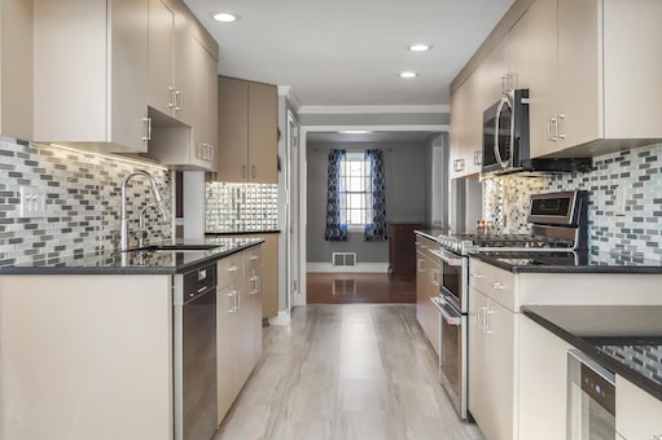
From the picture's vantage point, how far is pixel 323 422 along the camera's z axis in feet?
9.40

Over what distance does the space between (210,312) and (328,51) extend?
7.82 ft

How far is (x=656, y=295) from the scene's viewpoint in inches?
75.7

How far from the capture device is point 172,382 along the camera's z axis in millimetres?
2066

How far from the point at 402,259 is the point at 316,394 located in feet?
20.6

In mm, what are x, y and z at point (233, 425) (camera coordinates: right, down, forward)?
(-502, 1062, 2853)

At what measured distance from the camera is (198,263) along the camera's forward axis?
229 centimetres

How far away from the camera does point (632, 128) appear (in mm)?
1981

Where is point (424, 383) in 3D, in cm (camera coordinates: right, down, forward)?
(60, 104, 350)

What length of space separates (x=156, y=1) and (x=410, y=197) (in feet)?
25.1

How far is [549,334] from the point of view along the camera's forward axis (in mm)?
1895

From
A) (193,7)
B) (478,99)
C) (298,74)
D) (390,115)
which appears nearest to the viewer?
(193,7)

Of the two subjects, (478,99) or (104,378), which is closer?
(104,378)

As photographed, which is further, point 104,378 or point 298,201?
point 298,201

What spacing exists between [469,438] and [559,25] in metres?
1.95

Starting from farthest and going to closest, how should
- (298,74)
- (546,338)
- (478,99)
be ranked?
(298,74), (478,99), (546,338)

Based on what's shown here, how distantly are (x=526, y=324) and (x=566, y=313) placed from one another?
46cm

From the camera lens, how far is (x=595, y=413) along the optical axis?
4.43 ft

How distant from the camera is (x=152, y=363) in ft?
6.62

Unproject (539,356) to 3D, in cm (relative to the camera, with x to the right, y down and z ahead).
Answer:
(76, 50, 199)

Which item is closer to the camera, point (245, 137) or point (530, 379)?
point (530, 379)

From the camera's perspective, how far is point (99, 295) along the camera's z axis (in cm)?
201

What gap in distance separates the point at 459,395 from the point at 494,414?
0.63 metres
